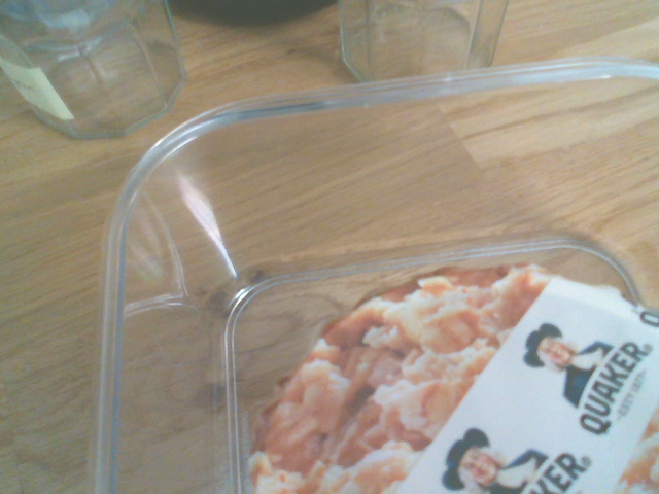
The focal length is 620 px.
**Taking 70 cm as the threshold, is the surface at [264, 241] beyond it from the camera? Return a boolean.**
False

**Tell me the distance from the viewpoint to the surface at [620, 182]. Measure in cm. Just the number.**
29.4

**In this picture, how far from the camera is the surface at [80, 222] (cm)? Just the number.**
28.8

**Determine whether the surface at [615, 27] is positioned at a distance of less than 70 cm from the camera. Return a boolean.**
True

**What's the camera depth reading for the surface at [51, 283] (cm)? Just the number.**
27.3

